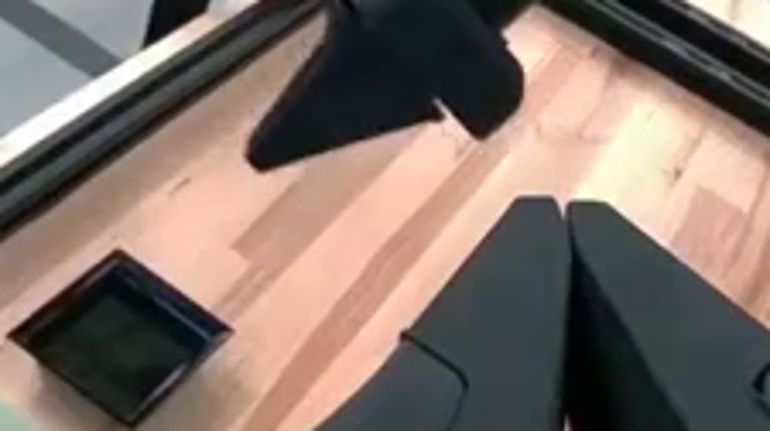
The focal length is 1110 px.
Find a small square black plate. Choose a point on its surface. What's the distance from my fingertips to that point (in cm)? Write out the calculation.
Where the fingertips would meet: pixel (578, 261), depth ≈ 11.0 cm
Small square black plate: pixel (121, 333), depth ≈ 43.9 cm
Ahead = object depth − fingertip depth = 43.9 − 11.0 = 32.9 cm
Right of the fingertips ≈ -15.0 cm
Down from the fingertips ≈ 8.7 cm
Straight-line distance = √(ahead² + right² + down²) = √(32.9² + (-15.0)² + 8.7²) = 37.2 cm
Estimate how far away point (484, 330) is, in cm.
7.6
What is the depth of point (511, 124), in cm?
65.0
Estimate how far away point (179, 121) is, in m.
0.55
